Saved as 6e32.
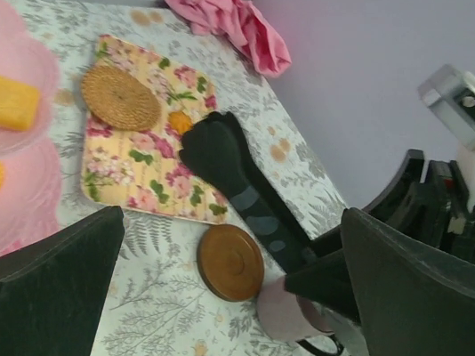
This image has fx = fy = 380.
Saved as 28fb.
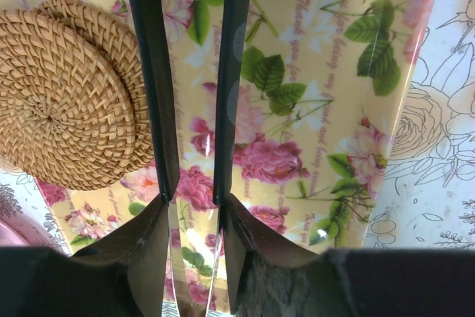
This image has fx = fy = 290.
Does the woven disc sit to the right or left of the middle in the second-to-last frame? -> left
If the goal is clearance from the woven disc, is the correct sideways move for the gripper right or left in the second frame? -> right
